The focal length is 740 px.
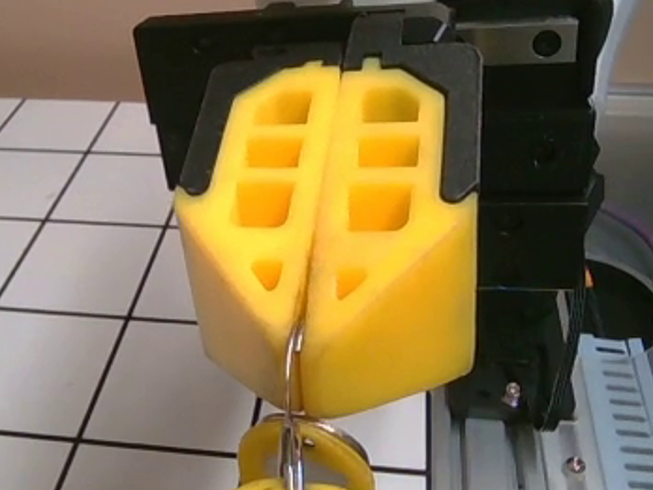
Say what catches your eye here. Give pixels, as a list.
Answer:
- keyring (293, 428)

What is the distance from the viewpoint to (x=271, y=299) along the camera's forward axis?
0.108 meters

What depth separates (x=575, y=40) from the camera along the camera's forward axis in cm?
16.1

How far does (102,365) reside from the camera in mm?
463

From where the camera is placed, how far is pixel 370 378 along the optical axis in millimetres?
112

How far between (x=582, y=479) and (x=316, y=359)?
34.4cm

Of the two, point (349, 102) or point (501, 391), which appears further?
point (501, 391)

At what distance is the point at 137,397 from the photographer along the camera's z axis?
44.3 cm

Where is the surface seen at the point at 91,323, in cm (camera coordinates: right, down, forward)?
(-15.9, 5.3, 49.1)

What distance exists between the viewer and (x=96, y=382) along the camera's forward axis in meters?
0.452

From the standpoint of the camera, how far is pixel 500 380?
43.9 centimetres

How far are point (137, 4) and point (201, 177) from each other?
669 millimetres

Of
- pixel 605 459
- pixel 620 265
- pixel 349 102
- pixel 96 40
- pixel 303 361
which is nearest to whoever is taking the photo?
pixel 303 361

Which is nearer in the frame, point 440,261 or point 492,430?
point 440,261

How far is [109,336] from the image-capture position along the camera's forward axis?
1.576ft

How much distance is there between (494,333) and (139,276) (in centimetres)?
24.7

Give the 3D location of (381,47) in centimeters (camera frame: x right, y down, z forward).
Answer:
(1.0, -3.8, 14.4)

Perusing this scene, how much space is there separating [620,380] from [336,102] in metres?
0.376
